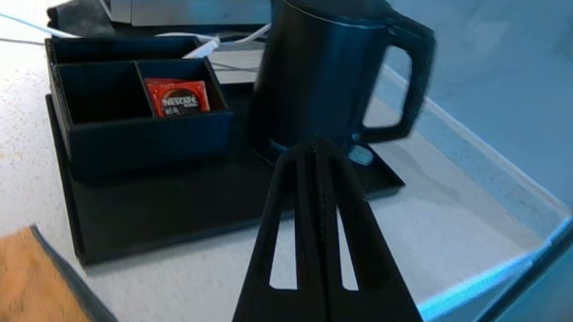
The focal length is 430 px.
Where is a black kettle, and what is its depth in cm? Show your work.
Location: (324, 64)
Edges: (260, 63), (421, 103)
Size in pixels = √((421 − 260)² + (103 − 63)²) = 166 px
Real size ≈ 17.5 cm
Distance from the camera = focal length × real size / size in pixels = 430 × 17.5 / 166 = 45.3 cm
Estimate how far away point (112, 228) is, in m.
0.374
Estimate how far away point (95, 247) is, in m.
0.354
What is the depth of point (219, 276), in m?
0.365
